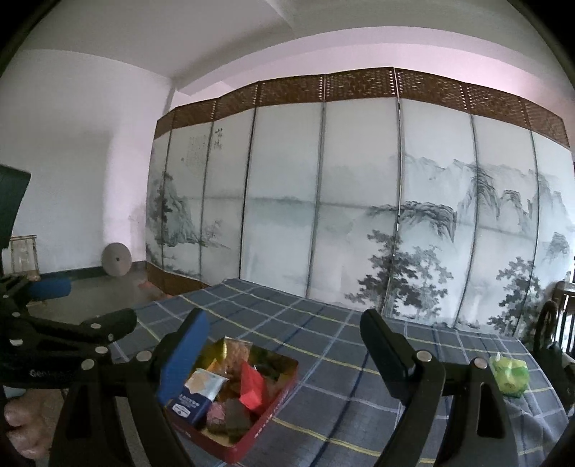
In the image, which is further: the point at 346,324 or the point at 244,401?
the point at 346,324

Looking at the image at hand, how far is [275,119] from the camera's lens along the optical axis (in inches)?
54.90

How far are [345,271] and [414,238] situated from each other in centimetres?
44.8

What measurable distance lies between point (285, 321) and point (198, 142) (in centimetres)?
179.9

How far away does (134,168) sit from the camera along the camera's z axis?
263.1 centimetres

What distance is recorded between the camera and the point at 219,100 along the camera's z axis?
64.91 inches

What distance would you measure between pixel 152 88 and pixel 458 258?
4.368 m

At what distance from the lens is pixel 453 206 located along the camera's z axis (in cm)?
93.0

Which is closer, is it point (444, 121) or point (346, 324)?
point (346, 324)

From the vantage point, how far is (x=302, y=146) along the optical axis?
4.383ft

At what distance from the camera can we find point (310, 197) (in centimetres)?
135.0

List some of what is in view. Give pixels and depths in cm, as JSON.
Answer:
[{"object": "tin", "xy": [267, 420], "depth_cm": 27.3}]

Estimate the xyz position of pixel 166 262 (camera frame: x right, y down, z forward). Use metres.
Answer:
(-1.201, 0.152, 2.066)

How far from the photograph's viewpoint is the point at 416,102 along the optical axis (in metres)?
0.923

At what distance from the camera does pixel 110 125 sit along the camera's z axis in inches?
82.40

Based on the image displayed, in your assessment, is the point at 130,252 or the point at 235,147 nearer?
the point at 235,147

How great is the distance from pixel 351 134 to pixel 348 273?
83.9 cm

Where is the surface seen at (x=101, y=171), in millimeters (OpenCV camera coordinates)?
(-2523, -1069, 2166)
